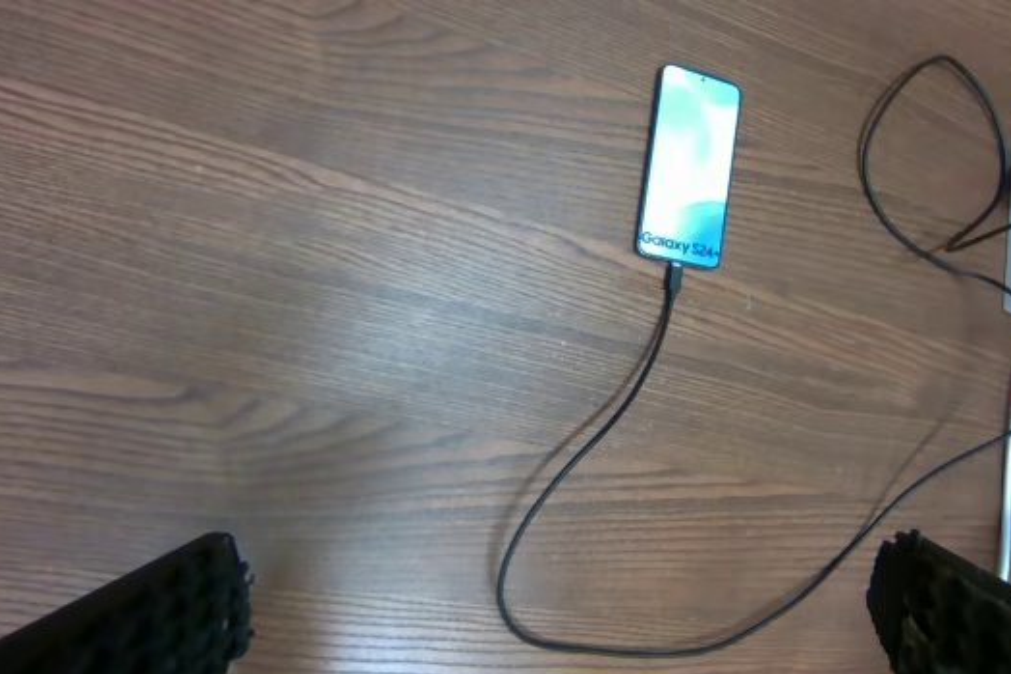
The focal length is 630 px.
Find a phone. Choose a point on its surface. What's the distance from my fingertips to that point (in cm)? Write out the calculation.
Where the fingertips would meet: at (541, 570), depth ~ 9.5 cm
Phone: at (682, 230), depth ~ 49.9 cm
Ahead = object depth - fingertip depth = 49.9 - 9.5 = 40.4 cm
Right of the fingertips ~ 10.8 cm
Down from the fingertips ~ -12.7 cm
Total distance = sqrt(ahead**2 + right**2 + down**2) = sqrt(40.4**2 + 10.8**2 + (-12.7)**2) = 43.7 cm
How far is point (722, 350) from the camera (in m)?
0.522
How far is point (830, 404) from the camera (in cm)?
55.8
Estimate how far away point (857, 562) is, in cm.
56.8
